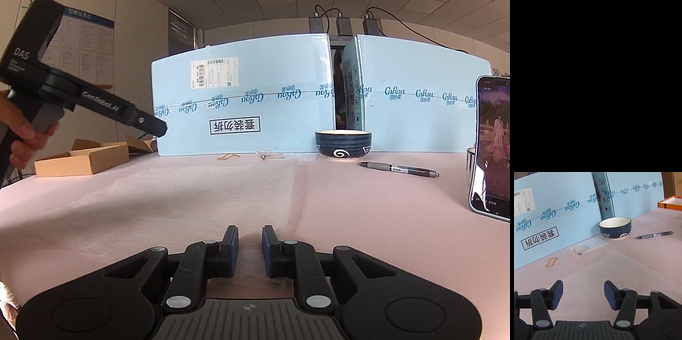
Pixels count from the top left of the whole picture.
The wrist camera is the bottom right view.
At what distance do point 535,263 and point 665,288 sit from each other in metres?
0.39

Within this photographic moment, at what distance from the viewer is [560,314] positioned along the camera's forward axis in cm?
23.6

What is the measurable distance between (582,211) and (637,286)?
32.6 cm

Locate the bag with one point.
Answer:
(610, 267)

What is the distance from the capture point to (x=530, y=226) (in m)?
0.39

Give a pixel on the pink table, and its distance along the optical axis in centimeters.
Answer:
(664, 263), 30.5 centimeters

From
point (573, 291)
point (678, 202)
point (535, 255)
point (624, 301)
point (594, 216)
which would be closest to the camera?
point (624, 301)

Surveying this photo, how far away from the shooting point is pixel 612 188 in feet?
1.65

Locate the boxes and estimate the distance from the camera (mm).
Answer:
(538, 218), 396 mm

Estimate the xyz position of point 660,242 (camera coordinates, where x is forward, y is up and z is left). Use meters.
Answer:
(0.393, 0.039, -0.193)

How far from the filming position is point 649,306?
0.09 m

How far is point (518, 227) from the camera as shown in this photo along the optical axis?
37.0cm

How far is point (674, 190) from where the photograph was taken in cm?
85.1

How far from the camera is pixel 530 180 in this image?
33.3cm

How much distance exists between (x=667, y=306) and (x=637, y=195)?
0.63 m

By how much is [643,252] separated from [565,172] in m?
0.35

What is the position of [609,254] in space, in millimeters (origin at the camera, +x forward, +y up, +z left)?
(391, 5, -33)

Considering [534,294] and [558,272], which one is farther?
[558,272]

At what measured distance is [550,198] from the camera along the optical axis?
1.282 feet
